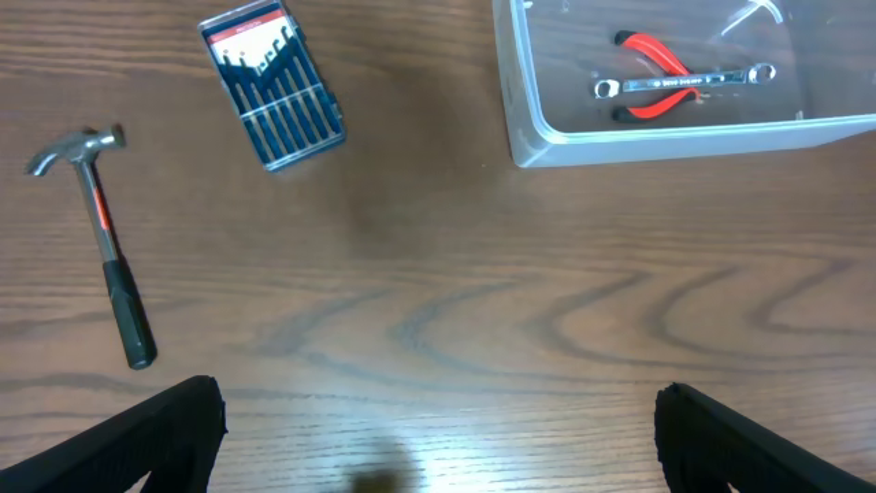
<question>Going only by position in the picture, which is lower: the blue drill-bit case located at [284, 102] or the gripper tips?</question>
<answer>The gripper tips</answer>
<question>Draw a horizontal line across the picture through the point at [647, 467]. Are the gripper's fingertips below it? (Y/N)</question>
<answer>N</answer>
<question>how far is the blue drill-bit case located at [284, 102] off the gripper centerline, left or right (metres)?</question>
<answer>0.124 m to the left</answer>
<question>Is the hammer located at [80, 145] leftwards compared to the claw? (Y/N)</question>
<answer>Y</answer>
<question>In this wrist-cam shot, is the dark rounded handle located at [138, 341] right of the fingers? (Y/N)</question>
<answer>N</answer>
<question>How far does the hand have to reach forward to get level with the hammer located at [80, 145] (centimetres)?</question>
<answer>Around 26.3 cm</answer>
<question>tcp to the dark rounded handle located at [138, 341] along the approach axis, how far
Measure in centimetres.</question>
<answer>Around 18.5 cm</answer>
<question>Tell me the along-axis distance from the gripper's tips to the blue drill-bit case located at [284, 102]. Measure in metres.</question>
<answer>Around 0.294 m</answer>
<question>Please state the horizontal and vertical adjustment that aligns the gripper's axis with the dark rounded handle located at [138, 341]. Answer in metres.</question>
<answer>0.218 m to the left, then 0.130 m down</answer>
